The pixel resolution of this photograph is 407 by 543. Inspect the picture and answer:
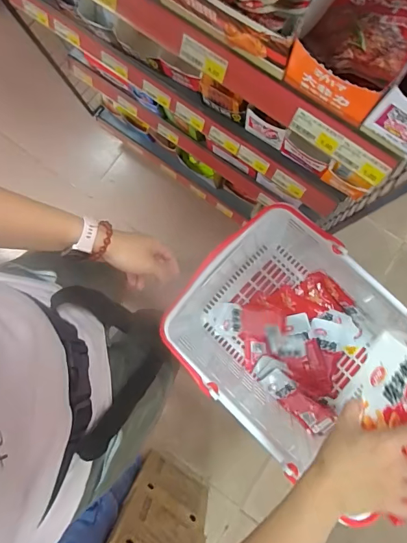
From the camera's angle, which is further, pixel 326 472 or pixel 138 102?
pixel 138 102

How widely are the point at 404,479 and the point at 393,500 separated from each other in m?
0.024

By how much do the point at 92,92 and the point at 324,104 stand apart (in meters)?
0.922

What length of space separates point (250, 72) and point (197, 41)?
69 millimetres

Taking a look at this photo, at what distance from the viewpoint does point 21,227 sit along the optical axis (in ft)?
1.401

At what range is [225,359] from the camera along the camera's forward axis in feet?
2.707

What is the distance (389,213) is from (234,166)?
0.773 m

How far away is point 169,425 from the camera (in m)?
1.329

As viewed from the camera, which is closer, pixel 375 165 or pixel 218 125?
pixel 375 165

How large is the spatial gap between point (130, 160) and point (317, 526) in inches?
49.18

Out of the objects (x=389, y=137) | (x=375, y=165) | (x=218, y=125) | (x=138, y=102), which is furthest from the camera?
(x=138, y=102)

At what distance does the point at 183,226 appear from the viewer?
1389 mm

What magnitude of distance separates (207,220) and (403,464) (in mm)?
1035

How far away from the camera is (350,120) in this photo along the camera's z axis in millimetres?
354

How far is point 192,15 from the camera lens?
365 mm

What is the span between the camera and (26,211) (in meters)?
0.427

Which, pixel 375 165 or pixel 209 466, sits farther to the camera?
pixel 209 466

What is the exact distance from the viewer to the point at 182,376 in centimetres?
132.3

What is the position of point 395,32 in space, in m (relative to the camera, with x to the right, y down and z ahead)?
(0.178, -0.222, 0.310)

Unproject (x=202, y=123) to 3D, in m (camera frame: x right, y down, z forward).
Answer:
(-0.001, -0.264, 0.645)

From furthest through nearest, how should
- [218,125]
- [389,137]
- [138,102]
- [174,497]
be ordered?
[174,497], [138,102], [218,125], [389,137]

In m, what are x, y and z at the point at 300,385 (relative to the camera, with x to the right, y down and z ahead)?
(0.197, 0.221, 0.787)

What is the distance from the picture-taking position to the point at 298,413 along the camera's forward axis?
0.812 m
